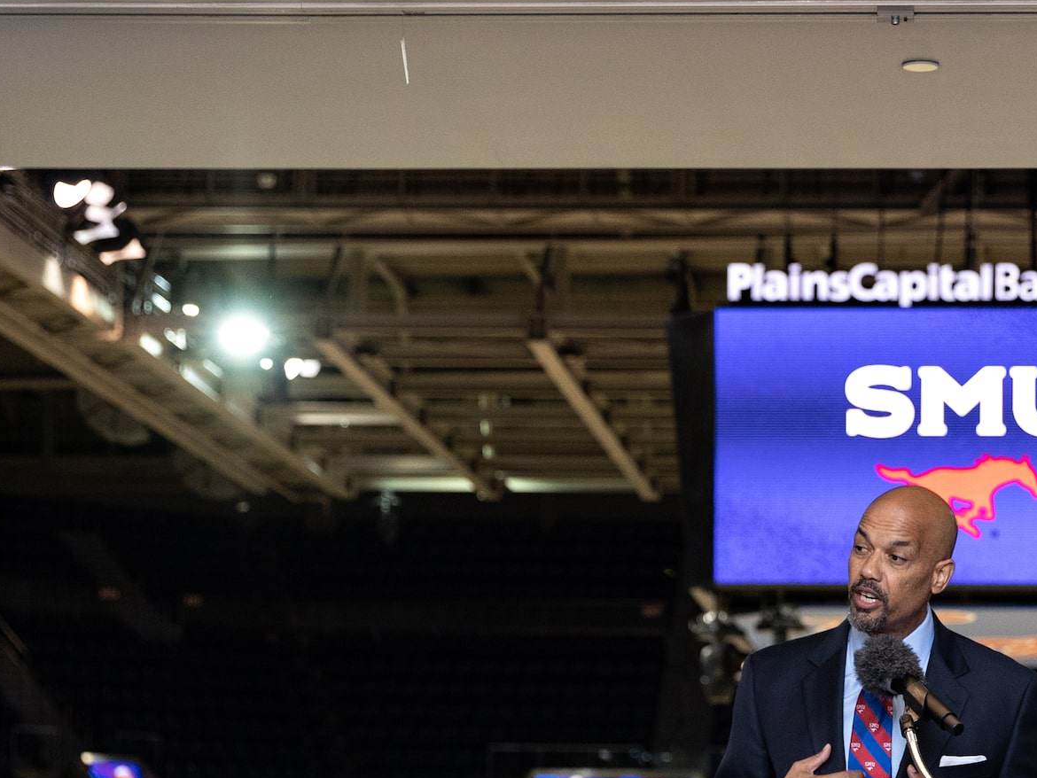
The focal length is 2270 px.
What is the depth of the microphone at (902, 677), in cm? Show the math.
Opposite edges: (854, 667), (962, 724)
True size across the line of sight ~ 18.9 cm
Apparent size = sqrt((962 - 854)**2 + (724 - 667)**2) = 122 px
Distance = focal length * true size / apparent size = 2270 * 18.9 / 122 = 351.7 cm
